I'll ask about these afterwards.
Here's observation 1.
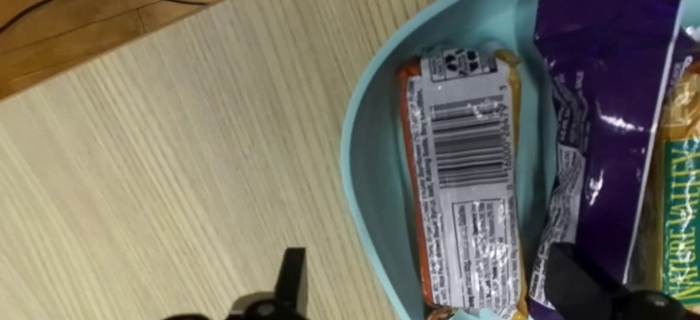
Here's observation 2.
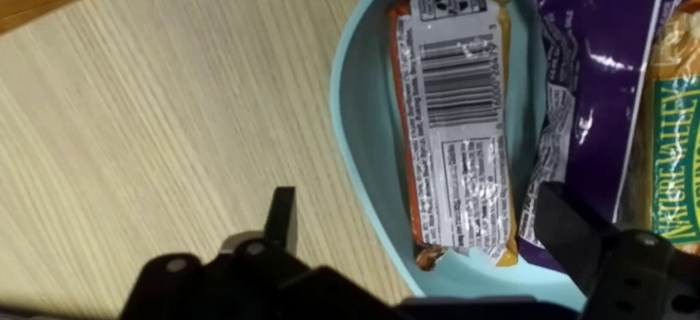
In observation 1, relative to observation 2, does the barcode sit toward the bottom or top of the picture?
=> Bottom
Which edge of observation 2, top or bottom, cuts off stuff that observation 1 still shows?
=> Top
